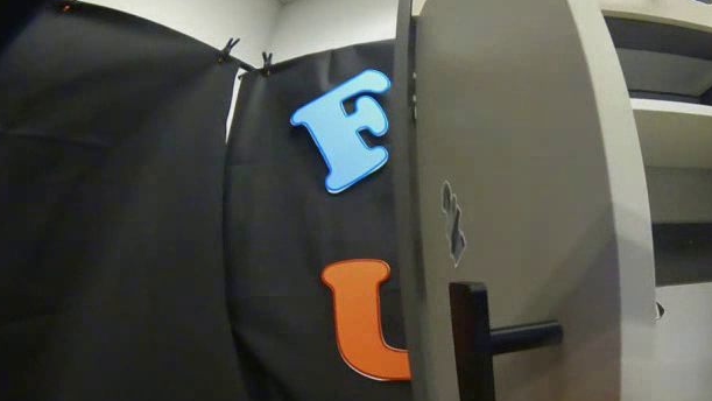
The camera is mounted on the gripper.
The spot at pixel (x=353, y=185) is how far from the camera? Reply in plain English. Somewhere near 75.9 cm.
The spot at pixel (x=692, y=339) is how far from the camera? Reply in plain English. Somewhere near 33.7 cm.
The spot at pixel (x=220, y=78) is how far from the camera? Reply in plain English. Somewhere near 84.0 cm.
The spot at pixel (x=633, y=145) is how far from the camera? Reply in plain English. Somewhere near 9.3 cm.
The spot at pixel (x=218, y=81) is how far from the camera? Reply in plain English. Somewhere near 83.3 cm.
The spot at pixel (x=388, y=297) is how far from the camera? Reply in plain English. Somewhere near 67.6 cm.
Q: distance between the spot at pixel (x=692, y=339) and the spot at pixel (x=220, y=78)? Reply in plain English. I get 112.1 cm.
